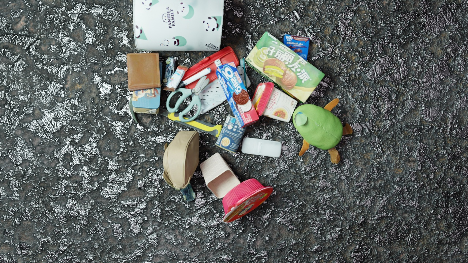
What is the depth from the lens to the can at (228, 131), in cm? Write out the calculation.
Edges: (237, 119), (224, 149)
Actual size across the line of sight ≈ 10.9 cm
Apparent size = √((237 − 224)² + (149 − 119)²) = 33 px
Focal length ≈ 340 px
Depth = focal length × actual size ÷ apparent size = 340 × 10.9 ÷ 33 = 112.3 cm
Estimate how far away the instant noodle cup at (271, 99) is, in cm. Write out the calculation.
Edges: (254, 94), (293, 111)
Actual size across the line of sight ≈ 14.2 cm
Apparent size = √((293 − 254)² + (111 − 94)²) = 43 px
Depth = focal length × actual size ÷ apparent size = 340 × 14.2 ÷ 43 = 112.3 cm
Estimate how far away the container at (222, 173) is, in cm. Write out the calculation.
Edges: (206, 159), (229, 191)
Actual size across the line of sight ≈ 12.8 cm
Apparent size = √((229 − 206)² + (191 − 159)²) = 39 px
Depth = focal length × actual size ÷ apparent size = 340 × 12.8 ÷ 39 = 111.6 cm
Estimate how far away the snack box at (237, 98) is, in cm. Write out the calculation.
Edges: (223, 64), (250, 124)
Actual size across the line of sight ≈ 20.9 cm
Apparent size = √((250 − 223)² + (124 − 64)²) = 66 px
Depth = focal length × actual size ÷ apparent size = 340 × 20.9 ÷ 66 = 107.7 cm
